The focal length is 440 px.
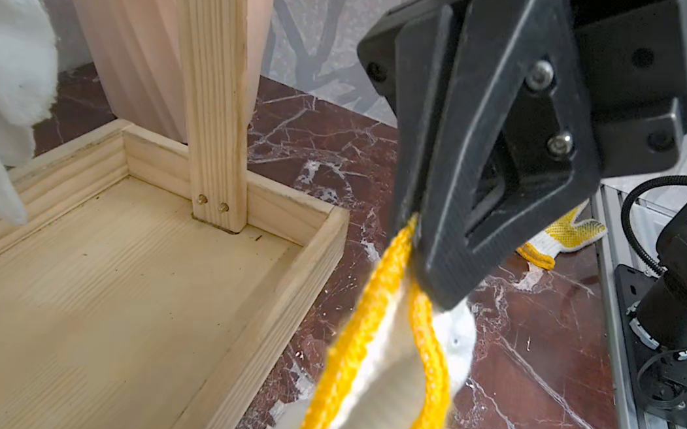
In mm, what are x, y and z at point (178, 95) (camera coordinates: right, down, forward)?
(-163, -112, 501)

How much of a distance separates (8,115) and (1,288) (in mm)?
184

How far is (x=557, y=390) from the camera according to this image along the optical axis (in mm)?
352

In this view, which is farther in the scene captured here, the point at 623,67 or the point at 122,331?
the point at 122,331

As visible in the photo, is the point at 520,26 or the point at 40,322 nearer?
the point at 520,26

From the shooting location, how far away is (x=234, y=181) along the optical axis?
412mm

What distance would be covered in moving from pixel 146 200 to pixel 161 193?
0.01m

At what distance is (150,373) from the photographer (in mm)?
320

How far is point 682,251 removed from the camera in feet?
1.14

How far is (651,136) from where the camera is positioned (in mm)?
123

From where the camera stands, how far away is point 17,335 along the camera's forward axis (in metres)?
0.33

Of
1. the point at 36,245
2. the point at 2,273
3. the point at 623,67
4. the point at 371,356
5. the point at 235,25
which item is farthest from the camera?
the point at 36,245

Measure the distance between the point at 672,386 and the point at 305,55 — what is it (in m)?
0.68

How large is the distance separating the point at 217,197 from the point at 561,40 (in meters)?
0.36

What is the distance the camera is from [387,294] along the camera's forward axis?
0.09 meters

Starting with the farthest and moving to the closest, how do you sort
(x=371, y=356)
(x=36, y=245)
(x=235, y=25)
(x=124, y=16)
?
(x=124, y=16), (x=36, y=245), (x=235, y=25), (x=371, y=356)

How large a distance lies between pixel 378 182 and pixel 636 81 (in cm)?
44.2

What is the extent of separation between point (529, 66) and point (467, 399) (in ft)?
0.96

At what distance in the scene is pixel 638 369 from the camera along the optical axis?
1.196 feet

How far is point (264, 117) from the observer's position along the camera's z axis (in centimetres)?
63.5

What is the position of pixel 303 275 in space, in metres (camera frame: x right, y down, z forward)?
(-0.028, 0.045, 0.346)

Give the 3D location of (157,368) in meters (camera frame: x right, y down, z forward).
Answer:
(-0.124, 0.101, 0.323)

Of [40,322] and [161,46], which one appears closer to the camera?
[40,322]
